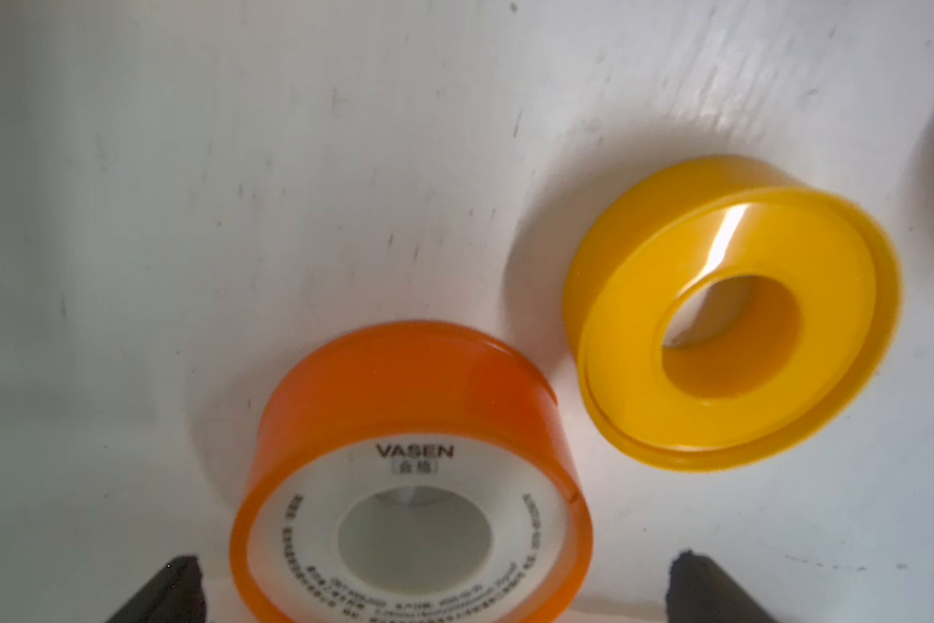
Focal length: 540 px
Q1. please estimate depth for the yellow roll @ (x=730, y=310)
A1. Estimated at 0.113 metres.

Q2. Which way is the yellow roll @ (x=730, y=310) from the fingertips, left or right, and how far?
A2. 0.057 metres to the right, approximately.

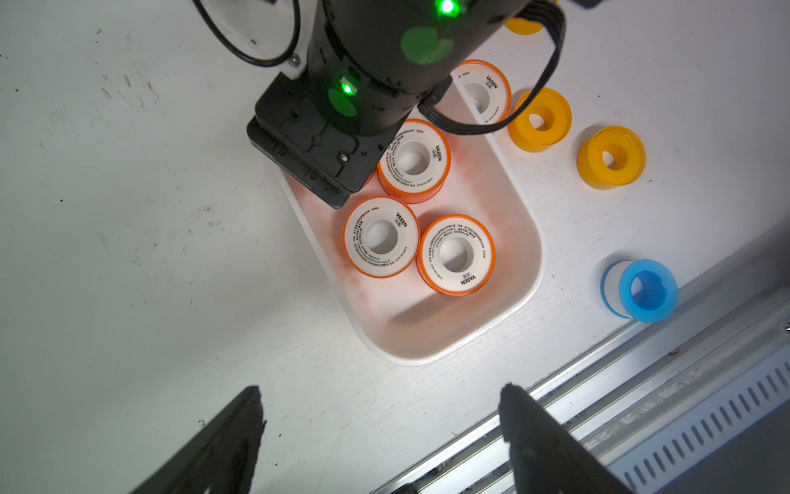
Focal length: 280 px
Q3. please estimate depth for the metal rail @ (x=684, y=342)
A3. Estimated at 0.272 metres.

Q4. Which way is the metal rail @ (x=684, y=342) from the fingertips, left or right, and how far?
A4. 0.290 metres to the right, approximately.

